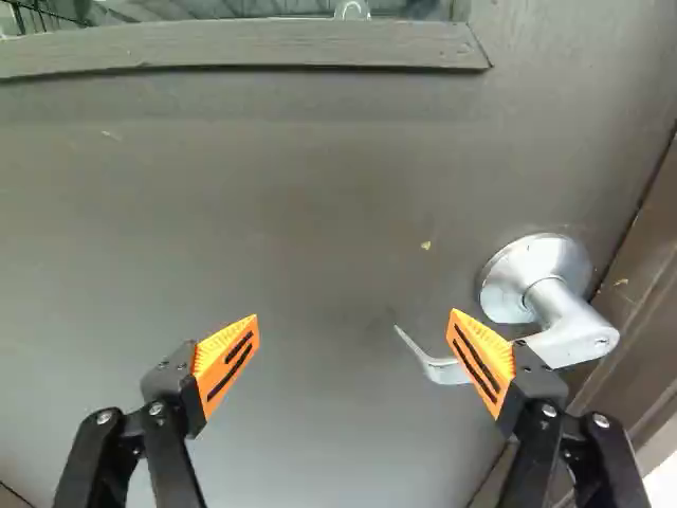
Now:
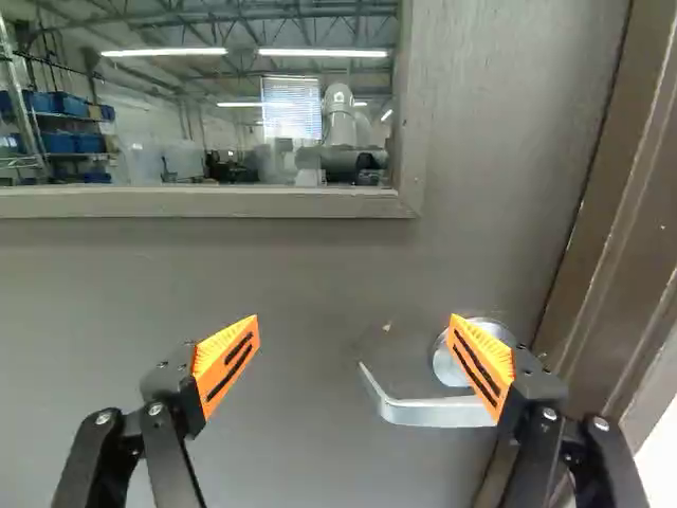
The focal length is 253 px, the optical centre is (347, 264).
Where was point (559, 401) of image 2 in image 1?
on the gripper
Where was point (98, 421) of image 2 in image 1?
on the gripper
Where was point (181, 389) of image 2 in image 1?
on the gripper
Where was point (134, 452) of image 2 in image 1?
on the gripper
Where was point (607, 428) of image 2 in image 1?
on the gripper
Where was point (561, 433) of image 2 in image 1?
on the gripper
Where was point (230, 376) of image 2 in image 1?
on the gripper
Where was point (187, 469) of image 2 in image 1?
on the gripper
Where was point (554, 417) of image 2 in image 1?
on the gripper
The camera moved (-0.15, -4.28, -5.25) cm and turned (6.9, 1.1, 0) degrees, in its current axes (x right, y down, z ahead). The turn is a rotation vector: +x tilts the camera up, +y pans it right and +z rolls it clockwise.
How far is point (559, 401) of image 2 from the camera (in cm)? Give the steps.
In image 1: it moves with the camera, so can't triangulate
Estimated depth ≈ 10.7 cm
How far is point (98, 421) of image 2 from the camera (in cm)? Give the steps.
In image 1: it moves with the camera, so can't triangulate
Estimated depth ≈ 9.8 cm
